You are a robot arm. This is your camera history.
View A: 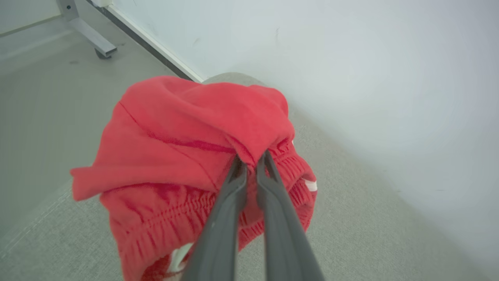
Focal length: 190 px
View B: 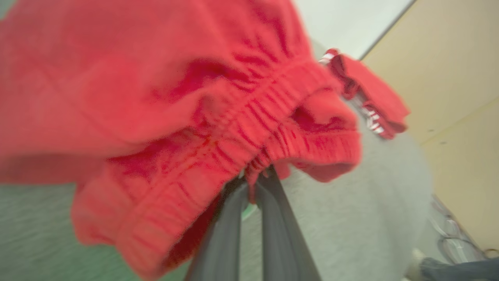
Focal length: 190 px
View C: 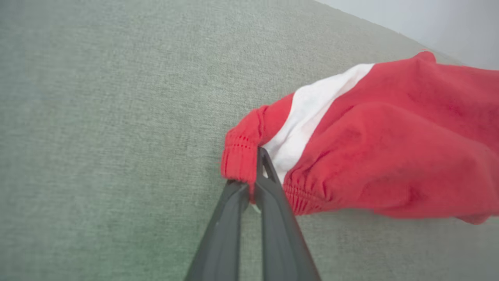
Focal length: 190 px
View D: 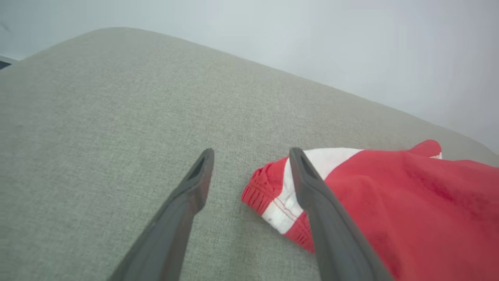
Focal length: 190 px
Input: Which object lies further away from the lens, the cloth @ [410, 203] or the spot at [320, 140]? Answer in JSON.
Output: {"value": "spot at [320, 140]"}
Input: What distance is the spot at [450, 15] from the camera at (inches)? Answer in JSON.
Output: {"value_in": 17.2}
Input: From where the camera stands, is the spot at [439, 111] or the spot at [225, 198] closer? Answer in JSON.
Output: {"value": "spot at [225, 198]"}
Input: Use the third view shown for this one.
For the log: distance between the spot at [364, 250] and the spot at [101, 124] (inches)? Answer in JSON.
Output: {"value_in": 7.8}
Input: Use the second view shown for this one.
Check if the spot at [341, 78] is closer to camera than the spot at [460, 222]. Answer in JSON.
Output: {"value": true}
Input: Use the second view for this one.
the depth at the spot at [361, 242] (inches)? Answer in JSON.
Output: {"value_in": 6.3}
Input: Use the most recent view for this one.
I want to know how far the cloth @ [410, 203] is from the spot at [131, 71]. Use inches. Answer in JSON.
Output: {"value_in": 13.5}
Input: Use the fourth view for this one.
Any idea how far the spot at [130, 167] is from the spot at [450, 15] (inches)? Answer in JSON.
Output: {"value_in": 29.4}
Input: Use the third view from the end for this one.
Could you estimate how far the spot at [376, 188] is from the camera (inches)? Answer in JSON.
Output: {"value_in": 8.5}
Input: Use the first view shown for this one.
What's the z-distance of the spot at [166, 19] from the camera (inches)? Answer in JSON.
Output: {"value_in": 18.8}
